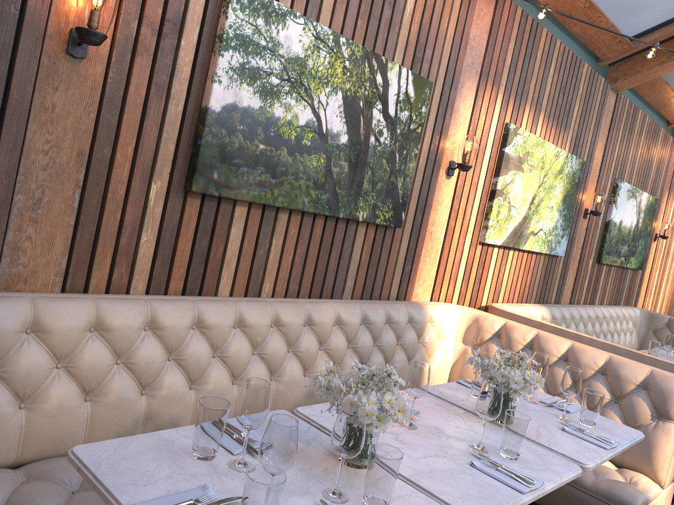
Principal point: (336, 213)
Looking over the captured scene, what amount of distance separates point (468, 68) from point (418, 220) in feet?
3.90

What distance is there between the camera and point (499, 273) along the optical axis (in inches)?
202

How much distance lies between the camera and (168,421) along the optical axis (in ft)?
8.20

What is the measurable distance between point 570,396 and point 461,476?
106 cm

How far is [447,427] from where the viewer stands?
7.52ft

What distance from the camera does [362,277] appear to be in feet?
12.4

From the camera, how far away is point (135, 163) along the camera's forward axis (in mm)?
2550

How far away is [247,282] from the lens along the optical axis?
3.13m

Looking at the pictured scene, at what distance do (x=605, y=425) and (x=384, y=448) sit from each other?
1670mm

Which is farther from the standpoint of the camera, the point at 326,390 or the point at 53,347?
the point at 53,347

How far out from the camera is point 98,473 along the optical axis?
4.75 ft

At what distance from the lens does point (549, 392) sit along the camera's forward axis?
12.3 feet

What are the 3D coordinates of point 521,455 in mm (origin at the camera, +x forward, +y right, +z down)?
(2163, 686, 900)

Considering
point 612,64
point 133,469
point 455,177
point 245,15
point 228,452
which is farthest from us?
point 612,64

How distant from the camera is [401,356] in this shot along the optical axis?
3.75m

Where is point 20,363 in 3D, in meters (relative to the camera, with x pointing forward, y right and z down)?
(2.09, -1.14, 0.54)

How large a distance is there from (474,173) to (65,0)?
3.17m

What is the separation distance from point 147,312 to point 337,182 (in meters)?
1.34

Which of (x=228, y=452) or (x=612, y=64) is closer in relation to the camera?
(x=228, y=452)

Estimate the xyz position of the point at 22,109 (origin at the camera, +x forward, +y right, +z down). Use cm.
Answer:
(219, -118, -39)

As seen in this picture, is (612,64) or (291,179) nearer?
(291,179)

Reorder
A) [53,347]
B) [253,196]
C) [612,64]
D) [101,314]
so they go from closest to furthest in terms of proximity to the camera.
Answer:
1. [53,347]
2. [101,314]
3. [253,196]
4. [612,64]

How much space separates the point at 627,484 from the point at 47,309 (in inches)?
115
